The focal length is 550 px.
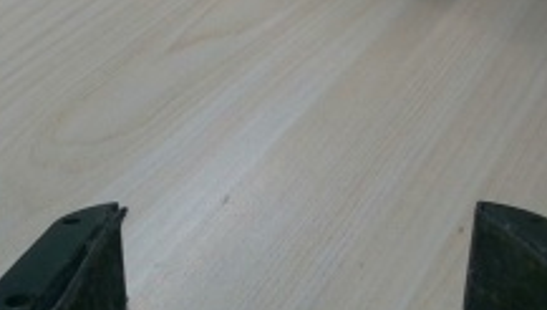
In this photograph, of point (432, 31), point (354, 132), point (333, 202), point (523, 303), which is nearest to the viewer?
point (523, 303)

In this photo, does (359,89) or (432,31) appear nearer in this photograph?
(359,89)

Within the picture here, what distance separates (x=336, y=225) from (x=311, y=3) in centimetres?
13.1

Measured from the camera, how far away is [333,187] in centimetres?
22.7

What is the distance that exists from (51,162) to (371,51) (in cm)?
15.9

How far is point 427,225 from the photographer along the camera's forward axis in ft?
0.727

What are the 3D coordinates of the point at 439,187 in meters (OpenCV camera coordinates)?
(0.070, 0.014, 0.234)

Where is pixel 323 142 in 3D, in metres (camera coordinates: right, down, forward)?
(0.022, -0.005, 0.240)

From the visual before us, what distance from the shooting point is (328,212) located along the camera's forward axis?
0.220 m

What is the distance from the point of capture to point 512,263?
0.087 m

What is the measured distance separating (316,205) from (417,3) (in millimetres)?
143

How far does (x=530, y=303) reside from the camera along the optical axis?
0.272 feet

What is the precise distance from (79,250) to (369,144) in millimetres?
179

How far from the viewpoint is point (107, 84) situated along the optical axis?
244 millimetres

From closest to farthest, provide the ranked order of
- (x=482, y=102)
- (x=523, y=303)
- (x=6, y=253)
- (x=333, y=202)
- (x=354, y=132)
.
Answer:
(x=523, y=303) < (x=6, y=253) < (x=333, y=202) < (x=354, y=132) < (x=482, y=102)

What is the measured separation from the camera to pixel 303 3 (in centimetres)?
29.2

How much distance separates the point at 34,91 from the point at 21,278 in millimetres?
185

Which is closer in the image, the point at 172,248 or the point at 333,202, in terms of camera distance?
the point at 172,248

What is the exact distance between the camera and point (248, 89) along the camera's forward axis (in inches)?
9.94

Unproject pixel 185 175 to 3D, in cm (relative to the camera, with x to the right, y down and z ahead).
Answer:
(-3.6, 0.8, 22.1)

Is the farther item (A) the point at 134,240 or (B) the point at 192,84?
(B) the point at 192,84

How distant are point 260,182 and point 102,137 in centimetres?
6.9

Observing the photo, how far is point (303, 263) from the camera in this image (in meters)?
0.205
